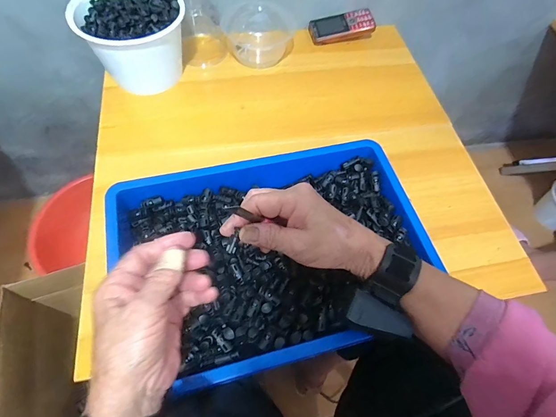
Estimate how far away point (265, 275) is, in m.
0.37
